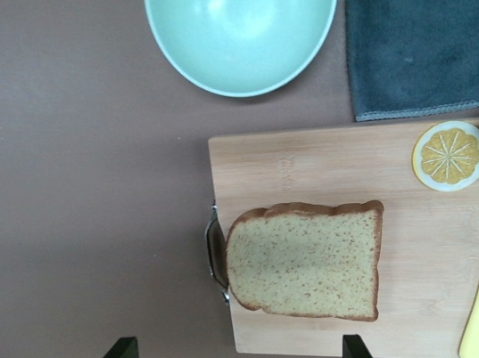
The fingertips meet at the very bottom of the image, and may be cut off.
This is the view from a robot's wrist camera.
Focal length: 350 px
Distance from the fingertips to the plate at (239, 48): 22.4 cm.
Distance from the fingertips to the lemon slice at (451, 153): 22.9 cm.
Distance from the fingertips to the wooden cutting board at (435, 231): 22.1 cm.
